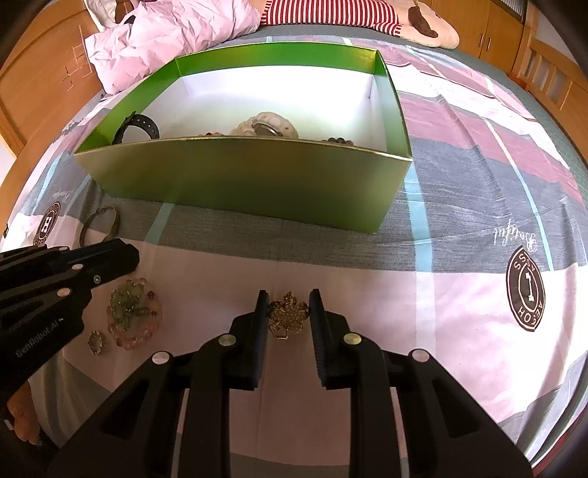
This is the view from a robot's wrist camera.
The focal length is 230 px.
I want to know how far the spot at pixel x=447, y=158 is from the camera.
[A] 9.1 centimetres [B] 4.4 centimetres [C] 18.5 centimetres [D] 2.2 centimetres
C
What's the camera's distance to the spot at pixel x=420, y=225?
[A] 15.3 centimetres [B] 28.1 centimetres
A
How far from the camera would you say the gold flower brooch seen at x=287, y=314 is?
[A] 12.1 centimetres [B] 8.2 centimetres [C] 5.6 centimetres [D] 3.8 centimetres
A
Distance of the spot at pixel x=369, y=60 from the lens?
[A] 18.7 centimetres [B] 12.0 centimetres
A
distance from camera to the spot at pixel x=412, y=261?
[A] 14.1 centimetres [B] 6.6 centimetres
A
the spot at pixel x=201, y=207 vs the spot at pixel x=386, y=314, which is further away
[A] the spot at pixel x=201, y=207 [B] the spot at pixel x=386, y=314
A
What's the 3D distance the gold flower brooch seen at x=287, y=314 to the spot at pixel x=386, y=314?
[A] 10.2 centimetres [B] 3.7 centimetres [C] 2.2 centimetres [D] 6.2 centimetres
D
